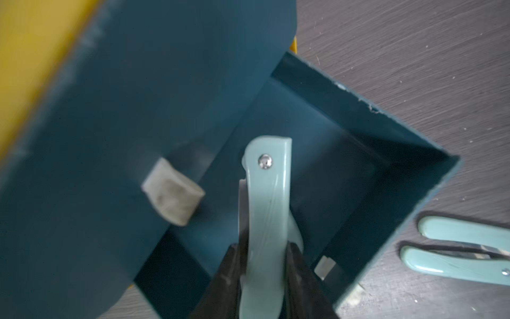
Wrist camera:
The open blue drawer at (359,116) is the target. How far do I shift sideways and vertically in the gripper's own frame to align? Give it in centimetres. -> 7.0 cm to the right, then 5.4 cm up
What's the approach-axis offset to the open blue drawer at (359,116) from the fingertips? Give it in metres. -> 0.060 m
